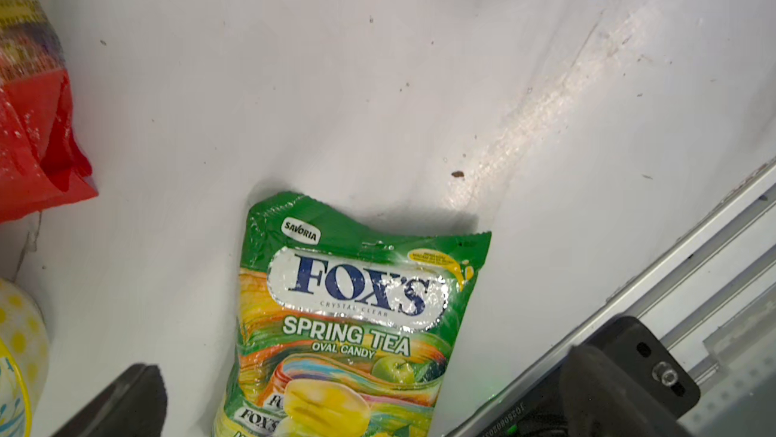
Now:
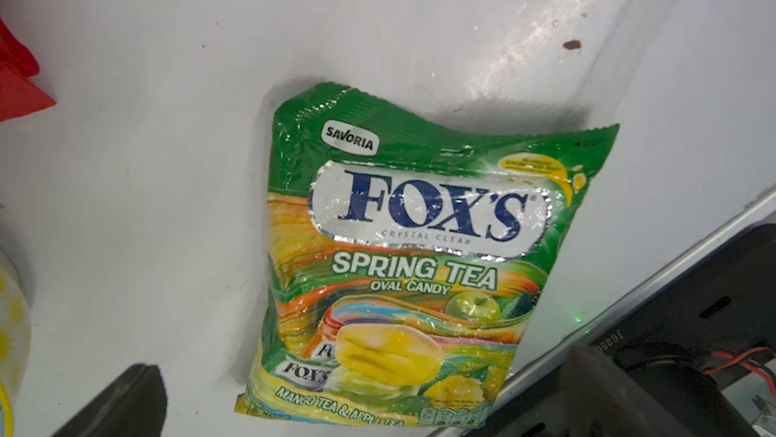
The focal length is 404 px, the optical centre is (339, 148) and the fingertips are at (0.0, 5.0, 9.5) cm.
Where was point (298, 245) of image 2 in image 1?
[258, 309]
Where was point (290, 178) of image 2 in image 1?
[256, 258]
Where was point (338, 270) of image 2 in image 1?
[287, 332]
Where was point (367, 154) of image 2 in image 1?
[312, 243]
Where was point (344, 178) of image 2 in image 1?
[293, 259]
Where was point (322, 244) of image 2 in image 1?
[276, 309]
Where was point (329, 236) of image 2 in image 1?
[281, 303]
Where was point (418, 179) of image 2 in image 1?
[347, 264]
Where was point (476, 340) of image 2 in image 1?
[396, 400]
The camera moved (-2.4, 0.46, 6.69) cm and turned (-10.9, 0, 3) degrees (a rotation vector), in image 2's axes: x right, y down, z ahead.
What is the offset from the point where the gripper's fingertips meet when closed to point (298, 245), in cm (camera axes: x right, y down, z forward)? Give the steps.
Match in image 1: (258, 309)
Lens distortion: small, but non-square pixels can throw off triangulation
Depth ≈ 16.7 cm
Right of the camera ≈ -1.7 cm
Down from the camera ≈ 3.7 cm
From the fingertips = (right, down, depth) − fingertips = (-1.7, 3.7, 16.7) − (0.0, 5.0, 9.5) = (-1.7, -1.3, 7.2) cm
If I closed now, would that point be between the fingertips? no
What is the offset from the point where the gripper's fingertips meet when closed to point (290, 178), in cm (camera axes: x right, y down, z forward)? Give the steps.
Match in image 1: (256, 258)
Lens distortion: small
With the camera's turn undone = (256, 258) rotated by (10.9, 0, -3) degrees = (262, 183)
Parallax in x = 262 − 290 = -28 px
Pixels from centre = 262 − 339 = -77 px
Depth = (focal length × move right − pixels from centre × move ahead) / parallax = (404 × (-2.4) − (-77) × 6.69) / (-28) = (-969.6 − (-515.13)) / (-28) = -454.47 / (-28) = 16.2 cm
Right of the camera = (x − centre x) × depth / focal length = (290 − 339) × 16.2 / 404 = -2.0 cm
Down from the camera = (y − centre y) × depth / focal length = (178 − 148) × 16.2 / 404 = 1.2 cm
From the fingertips = (right, down, depth) − fingertips = (-2.0, 1.2, 16.2) − (0.0, 5.0, 9.5) = (-2.0, -3.8, 6.7) cm
If I closed now, would that point be between the fingertips? no
